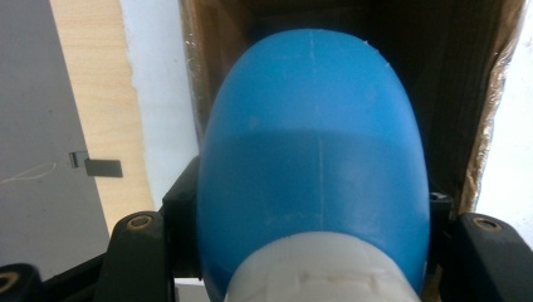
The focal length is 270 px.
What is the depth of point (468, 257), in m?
0.062
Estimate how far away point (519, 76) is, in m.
0.226
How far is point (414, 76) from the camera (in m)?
0.132
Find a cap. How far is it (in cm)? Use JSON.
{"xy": [317, 269], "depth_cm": 5.1}
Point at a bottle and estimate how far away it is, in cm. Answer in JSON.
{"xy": [314, 156], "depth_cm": 6.3}
